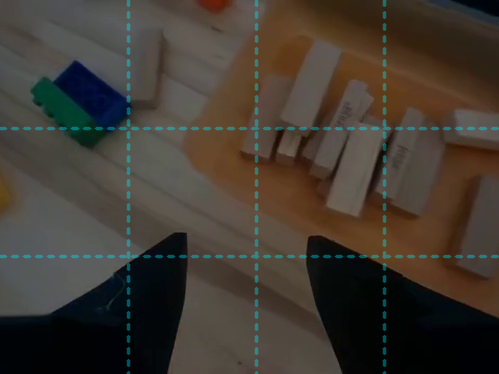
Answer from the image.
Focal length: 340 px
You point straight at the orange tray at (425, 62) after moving 0.163 m to the right and 0.056 m up.
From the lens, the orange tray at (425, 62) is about 0.283 m away.
